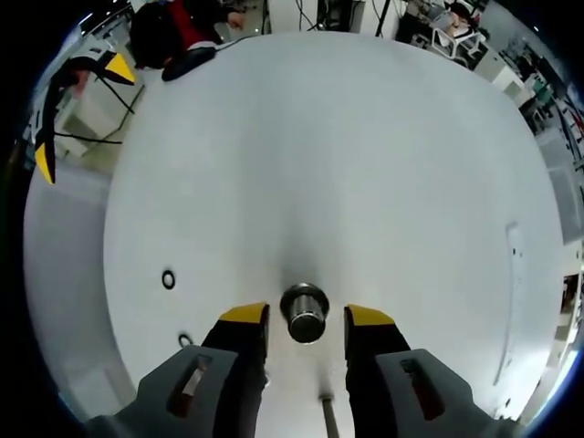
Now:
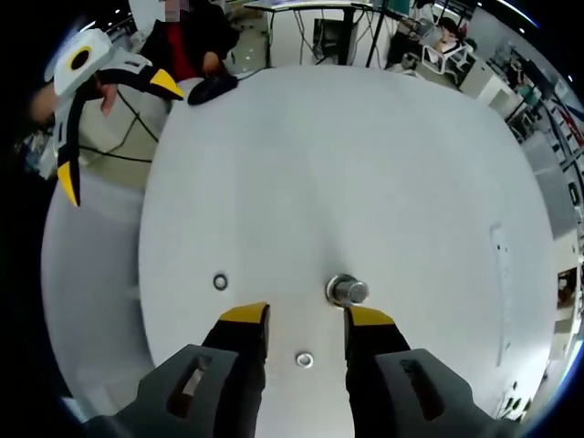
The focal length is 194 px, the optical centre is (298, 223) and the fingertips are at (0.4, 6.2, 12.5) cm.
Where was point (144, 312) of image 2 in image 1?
[109, 305]
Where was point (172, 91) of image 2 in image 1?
[124, 76]
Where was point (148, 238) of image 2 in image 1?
[113, 229]
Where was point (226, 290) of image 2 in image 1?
[173, 288]
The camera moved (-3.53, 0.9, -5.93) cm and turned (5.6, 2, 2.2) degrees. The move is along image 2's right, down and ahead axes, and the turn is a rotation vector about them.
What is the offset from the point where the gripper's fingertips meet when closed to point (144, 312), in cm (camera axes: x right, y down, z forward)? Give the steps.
Same point in image 1: (109, 305)
Lens distortion: too large to triangulate
Depth by eye: about 18.1 cm
Right of the camera: about -21.0 cm
Down from the camera: about 12.1 cm
Offset = (right, down, depth) - fingertips = (-21.0, 12.1, 18.1) - (0.4, 6.2, 12.5) = (-21.4, 5.9, 5.6) cm
Between the fingers? no
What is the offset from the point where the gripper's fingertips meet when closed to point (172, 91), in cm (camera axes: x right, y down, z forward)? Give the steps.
Same point in image 1: (124, 76)
Lens distortion: too large to triangulate
Depth by eye: about 13.4 cm
Right of the camera: about -13.0 cm
Down from the camera: about -13.7 cm
Offset = (right, down, depth) - fingertips = (-13.0, -13.7, 13.4) - (0.4, 6.2, 12.5) = (-13.4, -19.9, 0.9) cm
Between the fingers? no
